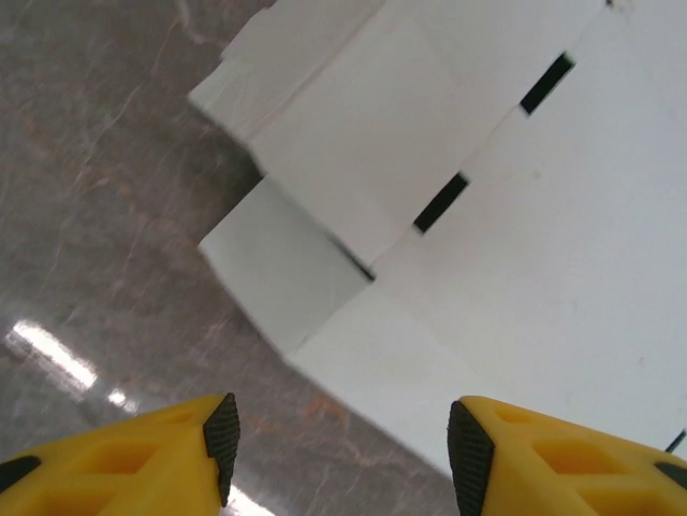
In camera coordinates, the paper box seen at <505, 204> has a depth of 123 mm.
Seen from the camera, the spot at <519, 436> lies at a depth of 70 mm.
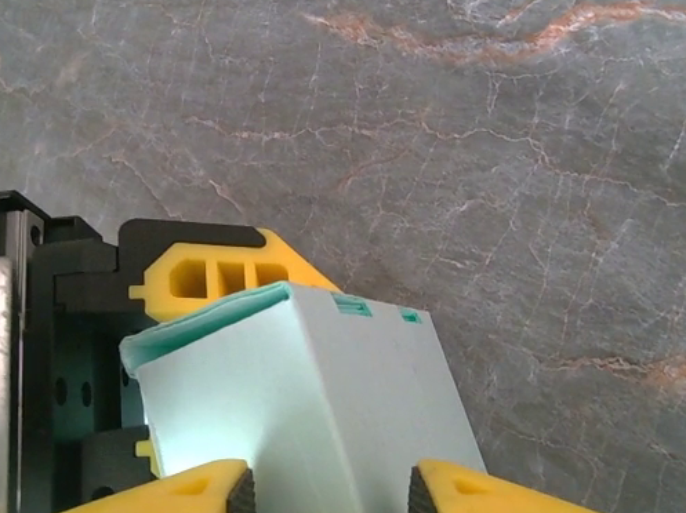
In camera coordinates, the spot at <209, 170> has a depth of 236 mm.
Seen from the camera, the paper box seen at <314, 410> lies at a depth of 96 mm.
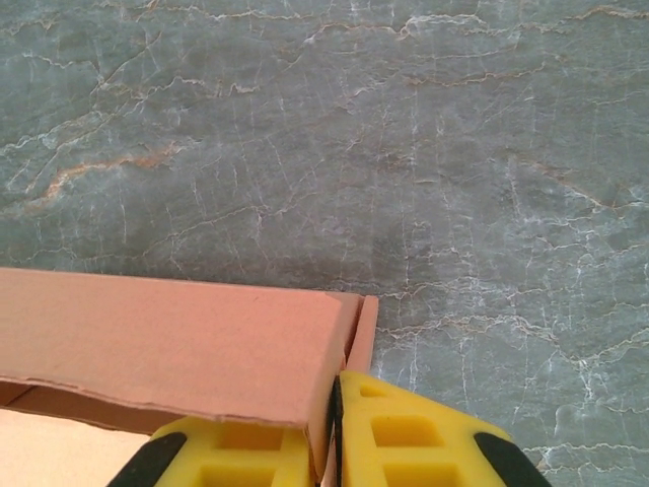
In camera coordinates, the paper box seen at <167, 346> has a depth of 73 mm.
Seen from the camera, the spot at <445, 384> lies at a depth of 191 mm.
